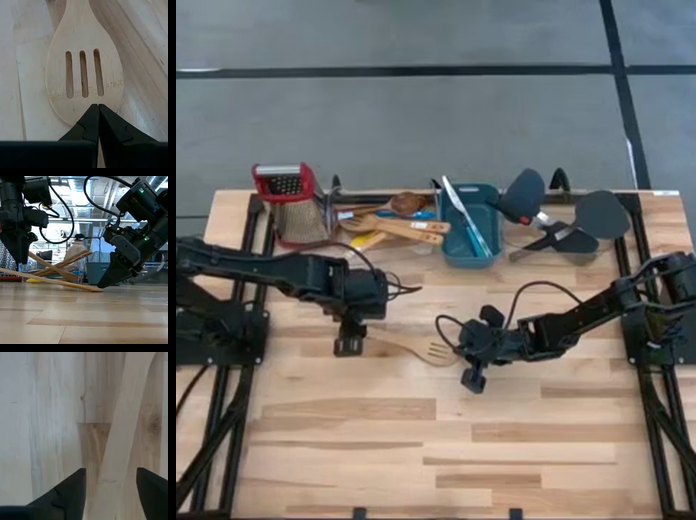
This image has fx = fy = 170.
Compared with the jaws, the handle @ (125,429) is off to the right.
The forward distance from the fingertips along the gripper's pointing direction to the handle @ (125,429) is six centimetres.
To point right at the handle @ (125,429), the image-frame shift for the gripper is up.
